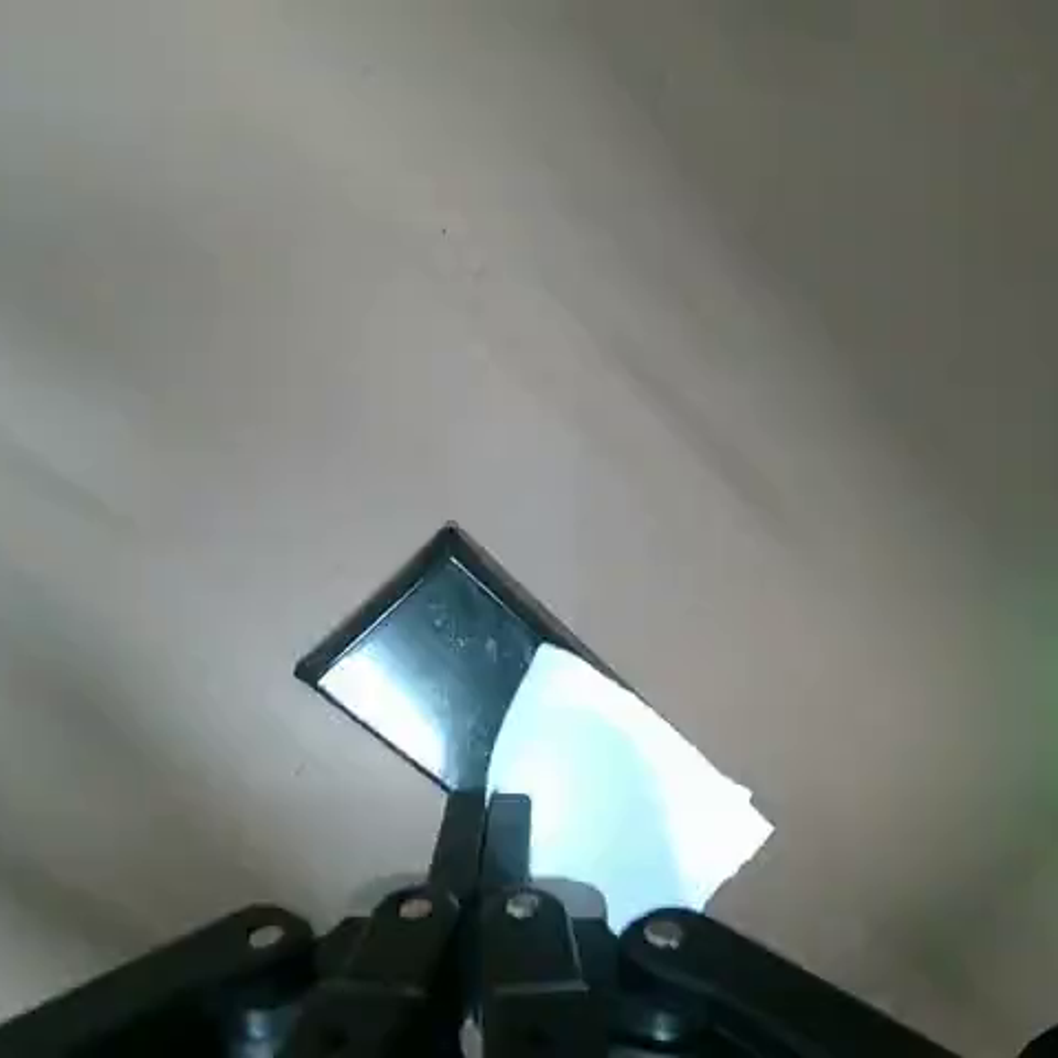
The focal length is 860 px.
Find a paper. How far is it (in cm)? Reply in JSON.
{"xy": [638, 821], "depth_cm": 16.8}
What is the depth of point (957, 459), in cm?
52.1
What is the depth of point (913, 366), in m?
0.496
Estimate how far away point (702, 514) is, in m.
0.514
